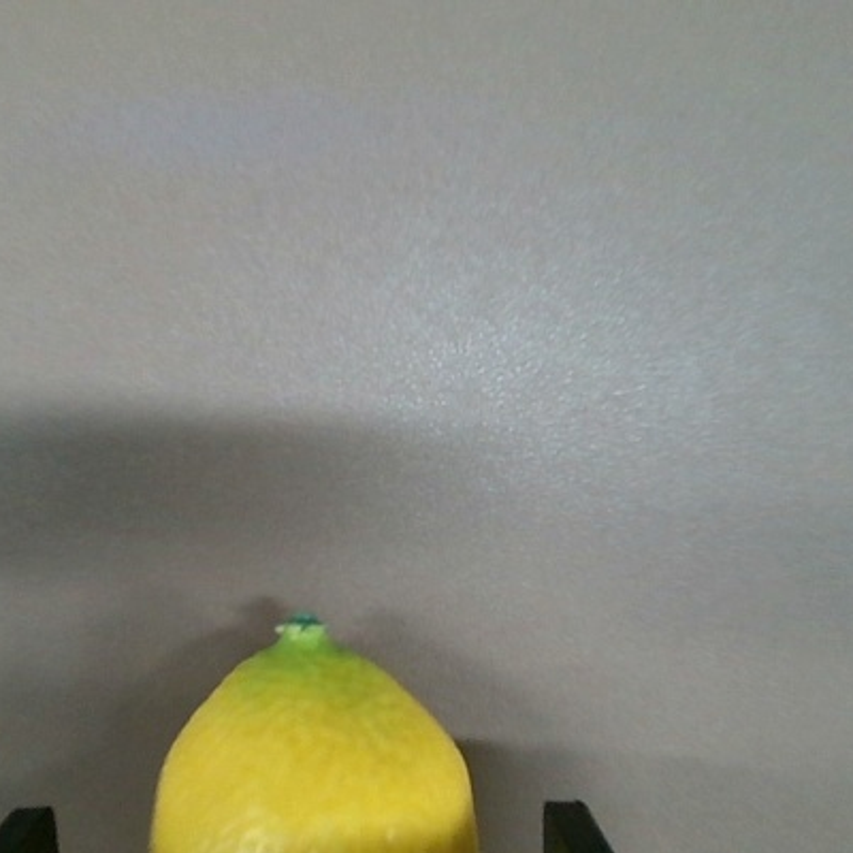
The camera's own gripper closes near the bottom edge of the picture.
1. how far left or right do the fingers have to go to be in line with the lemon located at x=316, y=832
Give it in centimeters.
Roughly 0.4 cm to the right for the lemon located at x=316, y=832.
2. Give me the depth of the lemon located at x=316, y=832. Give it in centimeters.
12.4 cm, roughly.
